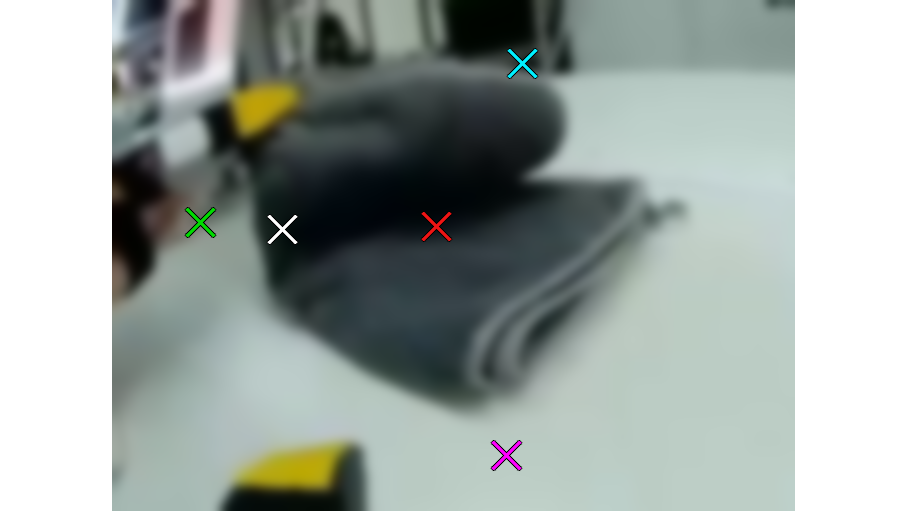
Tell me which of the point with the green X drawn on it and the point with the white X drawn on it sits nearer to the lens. The point with the white X drawn on it.
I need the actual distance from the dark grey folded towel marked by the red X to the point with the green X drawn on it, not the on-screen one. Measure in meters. 0.467 metres.
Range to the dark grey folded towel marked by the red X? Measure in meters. 0.311 metres.
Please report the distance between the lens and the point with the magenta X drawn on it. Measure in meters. 0.175 metres.
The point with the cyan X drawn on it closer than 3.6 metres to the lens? Yep.
